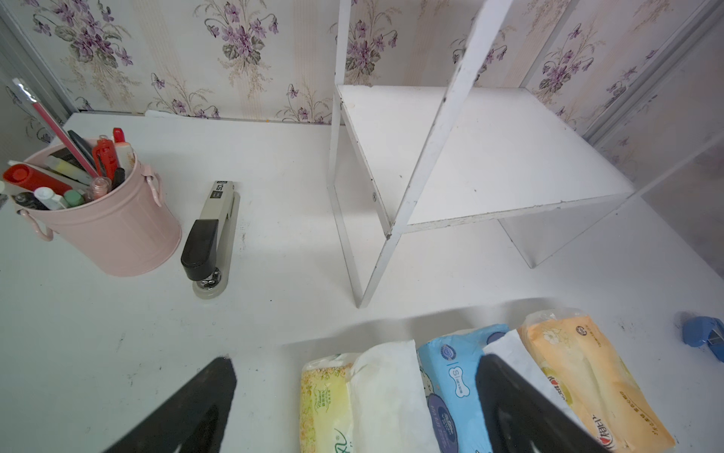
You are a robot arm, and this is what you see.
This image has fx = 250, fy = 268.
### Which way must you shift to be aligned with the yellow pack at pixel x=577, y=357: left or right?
Looks like right.

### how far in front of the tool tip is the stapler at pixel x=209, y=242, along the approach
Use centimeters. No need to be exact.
Estimated 18 cm.

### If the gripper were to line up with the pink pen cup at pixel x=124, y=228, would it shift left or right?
left

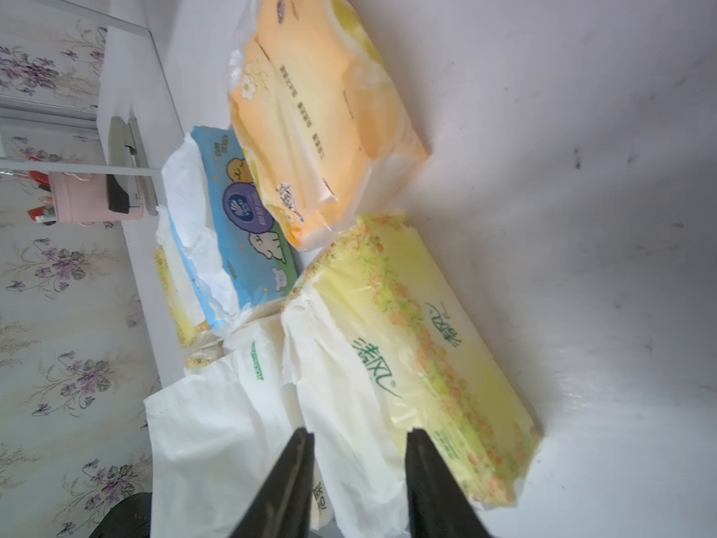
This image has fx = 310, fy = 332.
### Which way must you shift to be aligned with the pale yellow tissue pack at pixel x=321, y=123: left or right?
Looks like left.

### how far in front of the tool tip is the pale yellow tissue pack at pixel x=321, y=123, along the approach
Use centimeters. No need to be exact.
Estimated 12 cm.

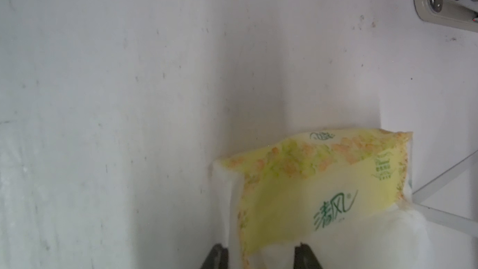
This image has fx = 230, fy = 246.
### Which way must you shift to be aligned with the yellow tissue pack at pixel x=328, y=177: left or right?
Looks like right.

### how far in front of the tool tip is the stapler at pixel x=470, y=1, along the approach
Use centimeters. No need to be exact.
Estimated 17 cm.

